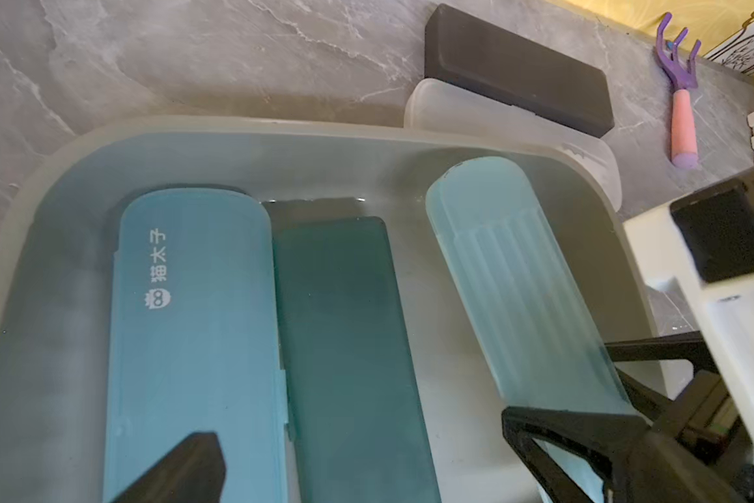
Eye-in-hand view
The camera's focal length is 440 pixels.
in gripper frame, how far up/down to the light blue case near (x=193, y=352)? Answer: Down by 0.064 metres
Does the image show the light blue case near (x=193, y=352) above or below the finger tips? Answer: Above
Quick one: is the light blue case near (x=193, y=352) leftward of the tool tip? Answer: Yes
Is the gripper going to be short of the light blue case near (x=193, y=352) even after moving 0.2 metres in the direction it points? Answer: No
